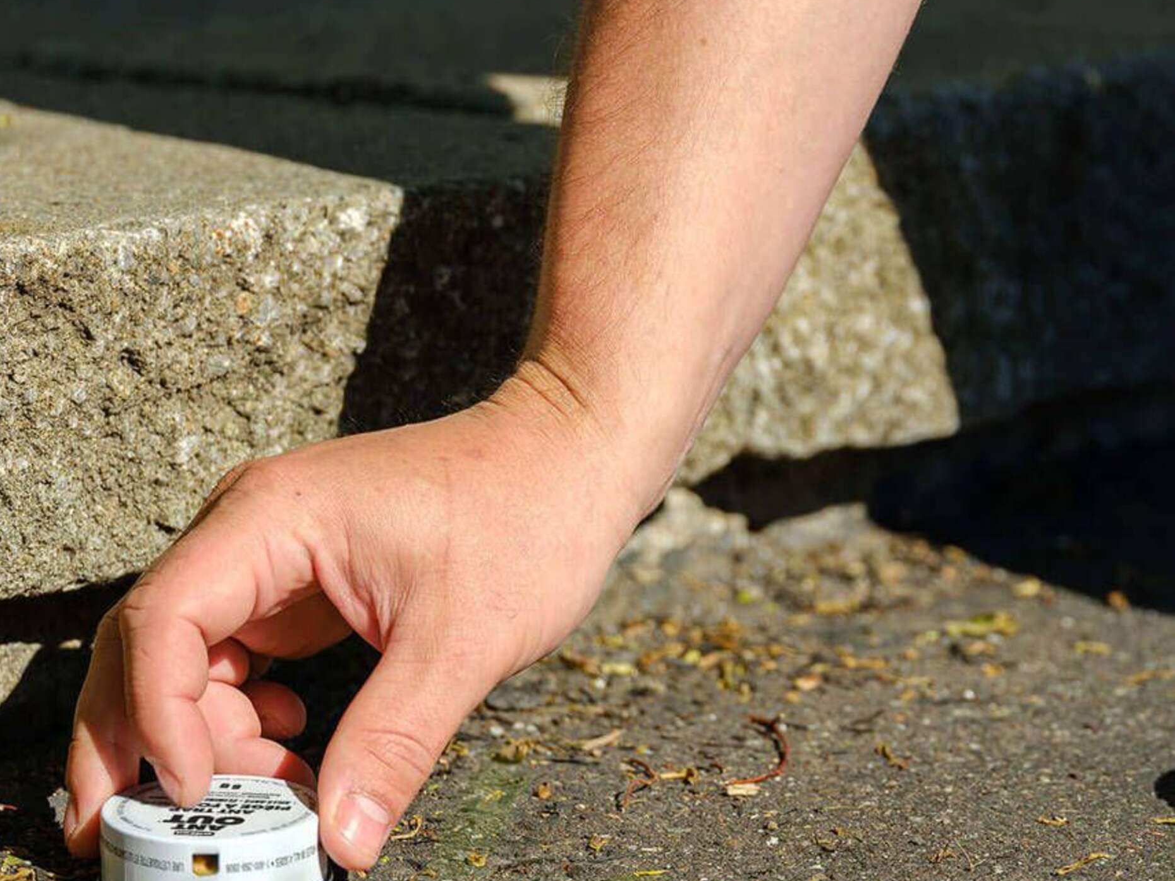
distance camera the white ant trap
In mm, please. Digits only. 750
